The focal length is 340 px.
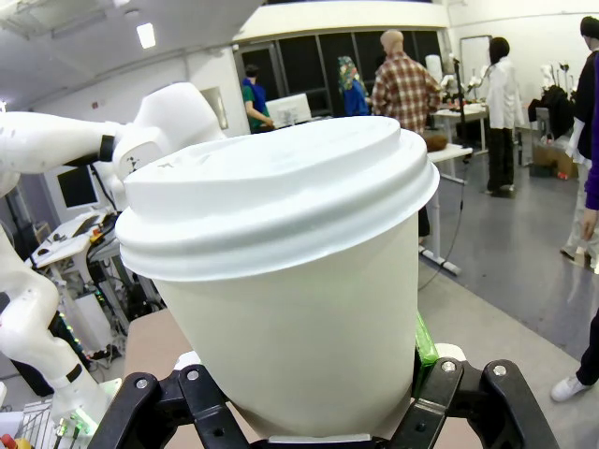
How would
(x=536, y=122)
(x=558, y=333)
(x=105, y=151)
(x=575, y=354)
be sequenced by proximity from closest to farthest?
1. (x=105, y=151)
2. (x=575, y=354)
3. (x=558, y=333)
4. (x=536, y=122)

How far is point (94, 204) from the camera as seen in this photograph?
2.63 metres

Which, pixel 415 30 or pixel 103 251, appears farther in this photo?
pixel 415 30

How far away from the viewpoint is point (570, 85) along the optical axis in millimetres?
3591

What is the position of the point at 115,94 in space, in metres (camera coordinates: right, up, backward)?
(-3.326, 2.500, -5.222)

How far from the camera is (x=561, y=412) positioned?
1.04 m

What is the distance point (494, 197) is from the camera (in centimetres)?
323.9

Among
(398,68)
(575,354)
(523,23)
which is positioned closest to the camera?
(575,354)

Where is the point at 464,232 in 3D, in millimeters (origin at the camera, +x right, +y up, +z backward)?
(1428, 5, -2726)

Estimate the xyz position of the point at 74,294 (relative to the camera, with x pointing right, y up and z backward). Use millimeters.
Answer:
(-1604, -436, -2046)

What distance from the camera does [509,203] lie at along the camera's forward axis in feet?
9.96

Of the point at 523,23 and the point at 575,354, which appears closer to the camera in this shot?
the point at 575,354

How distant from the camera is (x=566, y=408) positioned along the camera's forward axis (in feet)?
3.43

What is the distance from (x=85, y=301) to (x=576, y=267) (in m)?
3.46

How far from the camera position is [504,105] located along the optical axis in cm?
297.4

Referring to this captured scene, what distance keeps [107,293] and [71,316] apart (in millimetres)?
350

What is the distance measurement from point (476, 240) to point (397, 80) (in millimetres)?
1425

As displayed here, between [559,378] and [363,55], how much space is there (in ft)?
21.63

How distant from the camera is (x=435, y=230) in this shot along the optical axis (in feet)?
8.16

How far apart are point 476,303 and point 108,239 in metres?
2.39

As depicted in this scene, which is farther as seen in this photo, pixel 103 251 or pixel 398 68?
pixel 398 68

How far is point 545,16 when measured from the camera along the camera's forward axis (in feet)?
12.26

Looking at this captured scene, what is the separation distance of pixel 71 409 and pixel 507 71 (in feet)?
13.47
